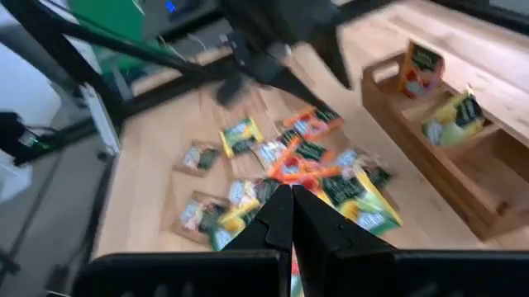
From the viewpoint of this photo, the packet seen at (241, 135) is 45.5 cm away.
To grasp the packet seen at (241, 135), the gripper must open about 6.6 cm.
